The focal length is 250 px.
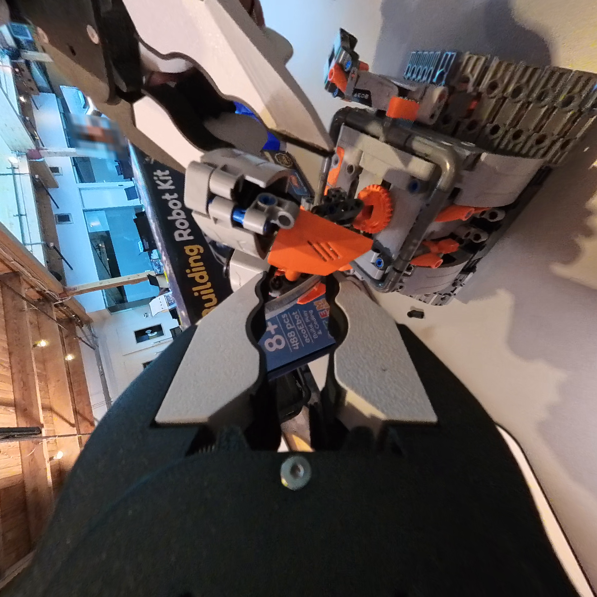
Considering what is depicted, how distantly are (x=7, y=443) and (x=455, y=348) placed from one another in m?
5.897

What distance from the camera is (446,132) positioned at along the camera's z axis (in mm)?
147

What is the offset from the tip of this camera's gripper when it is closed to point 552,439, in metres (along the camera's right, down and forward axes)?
(0.205, 0.130, 0.051)

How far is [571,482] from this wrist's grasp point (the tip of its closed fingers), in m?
0.275

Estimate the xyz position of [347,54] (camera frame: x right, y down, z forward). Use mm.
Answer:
(32, -160, 165)

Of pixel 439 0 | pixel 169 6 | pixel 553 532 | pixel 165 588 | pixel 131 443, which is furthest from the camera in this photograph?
pixel 553 532

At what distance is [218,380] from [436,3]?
30.9cm

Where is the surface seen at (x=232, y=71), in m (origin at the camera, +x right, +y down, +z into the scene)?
(-0.026, -0.088, 0.097)

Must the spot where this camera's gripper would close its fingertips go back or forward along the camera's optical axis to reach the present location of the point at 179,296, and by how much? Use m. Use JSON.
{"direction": "forward", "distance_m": 0.095}

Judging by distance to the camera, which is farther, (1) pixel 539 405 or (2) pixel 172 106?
(1) pixel 539 405

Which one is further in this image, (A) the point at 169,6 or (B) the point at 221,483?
(A) the point at 169,6

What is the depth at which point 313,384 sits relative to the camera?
57.35 inches

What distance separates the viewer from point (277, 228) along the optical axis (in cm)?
9.8

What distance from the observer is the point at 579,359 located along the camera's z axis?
177 millimetres

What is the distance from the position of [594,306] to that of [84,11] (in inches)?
12.43

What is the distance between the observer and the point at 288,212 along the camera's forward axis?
0.287 ft

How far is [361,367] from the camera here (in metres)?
0.076

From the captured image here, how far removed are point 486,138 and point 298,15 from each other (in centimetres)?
33.6

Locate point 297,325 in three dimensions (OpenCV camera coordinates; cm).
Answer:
(-0.1, 2.9, 27.1)

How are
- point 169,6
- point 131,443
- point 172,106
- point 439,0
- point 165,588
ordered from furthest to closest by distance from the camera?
point 439,0
point 172,106
point 169,6
point 131,443
point 165,588

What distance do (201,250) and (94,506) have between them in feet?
0.806

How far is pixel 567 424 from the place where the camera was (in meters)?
0.192

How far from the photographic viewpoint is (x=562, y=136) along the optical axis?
5.25 inches

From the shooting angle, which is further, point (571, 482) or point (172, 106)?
point (571, 482)

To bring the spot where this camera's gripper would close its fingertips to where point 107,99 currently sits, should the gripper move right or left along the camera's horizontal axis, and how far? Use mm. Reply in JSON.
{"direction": "left", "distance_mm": 102}

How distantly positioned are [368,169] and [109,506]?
172 millimetres

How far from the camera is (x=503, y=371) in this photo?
221 millimetres
